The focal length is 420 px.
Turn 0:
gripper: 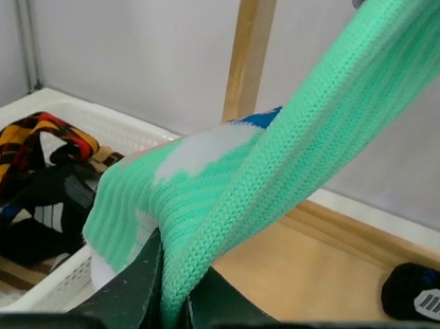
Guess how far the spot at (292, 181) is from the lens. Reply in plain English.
As far as I can tell, the spot at (292, 181) is 100 mm from the camera.
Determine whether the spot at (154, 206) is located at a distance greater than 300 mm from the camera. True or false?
False.
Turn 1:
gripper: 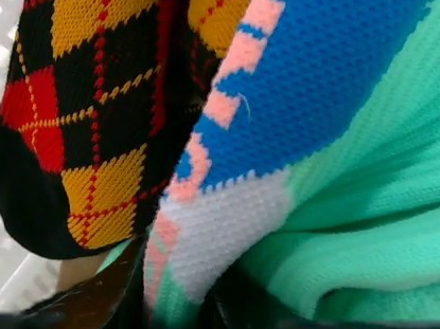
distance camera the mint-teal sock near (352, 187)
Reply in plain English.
The mint-teal sock near (352, 187) appears at a camera distance of 111 mm.
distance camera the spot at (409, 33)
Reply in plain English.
The distance between the lens and the spot at (409, 33) is 79 mm.
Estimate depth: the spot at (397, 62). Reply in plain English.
The distance from the camera to the spot at (397, 62) is 83 mm.
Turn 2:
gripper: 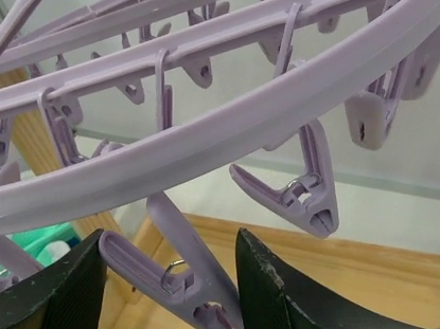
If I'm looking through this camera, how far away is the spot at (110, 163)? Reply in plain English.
From where the picture was taken, the spot at (110, 163) is about 121 mm away.
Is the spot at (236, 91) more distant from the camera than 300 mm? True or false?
True.
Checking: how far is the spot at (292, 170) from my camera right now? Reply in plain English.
The spot at (292, 170) sits 722 mm from the camera.
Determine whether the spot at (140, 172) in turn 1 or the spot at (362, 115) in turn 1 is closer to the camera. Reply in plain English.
Between the spot at (140, 172) in turn 1 and the spot at (362, 115) in turn 1, the one more in the foreground is the spot at (362, 115) in turn 1.
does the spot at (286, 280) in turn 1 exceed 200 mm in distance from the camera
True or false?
False.
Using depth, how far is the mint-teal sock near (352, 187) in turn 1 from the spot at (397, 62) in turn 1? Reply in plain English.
The spot at (397, 62) in turn 1 lies at a distance from the mint-teal sock near (352, 187) in turn 1 of about 37 mm.
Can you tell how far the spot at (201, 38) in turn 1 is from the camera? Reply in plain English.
The estimated depth of the spot at (201, 38) in turn 1 from the camera is 99 mm.
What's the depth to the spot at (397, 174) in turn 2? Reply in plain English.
The range from the camera to the spot at (397, 174) in turn 2 is 649 mm.
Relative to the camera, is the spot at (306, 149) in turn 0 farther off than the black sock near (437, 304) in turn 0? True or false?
False.
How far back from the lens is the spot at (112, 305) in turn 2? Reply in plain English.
The distance between the lens and the spot at (112, 305) in turn 2 is 557 mm.
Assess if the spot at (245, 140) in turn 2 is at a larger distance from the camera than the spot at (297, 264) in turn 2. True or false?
False.
